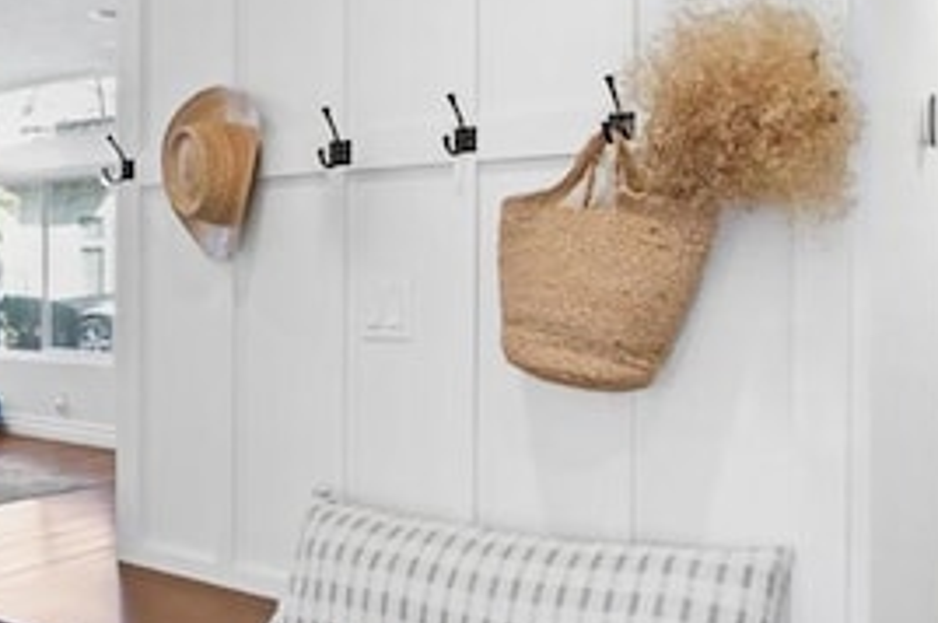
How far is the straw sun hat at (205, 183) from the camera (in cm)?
214.1
